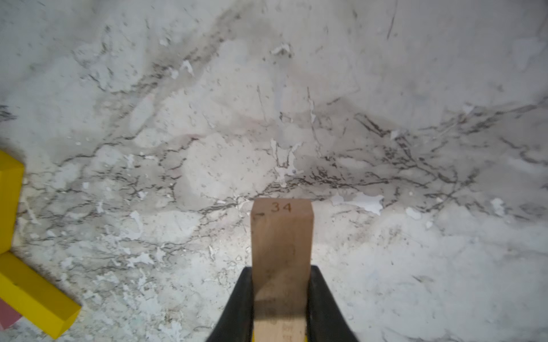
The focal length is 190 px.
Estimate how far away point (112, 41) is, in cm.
12.6
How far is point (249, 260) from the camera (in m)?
0.148
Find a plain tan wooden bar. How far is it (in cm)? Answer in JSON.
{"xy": [282, 219], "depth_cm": 7.1}
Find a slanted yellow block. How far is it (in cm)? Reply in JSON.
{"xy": [52, 317], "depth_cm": 17.3}
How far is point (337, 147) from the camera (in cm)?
12.1
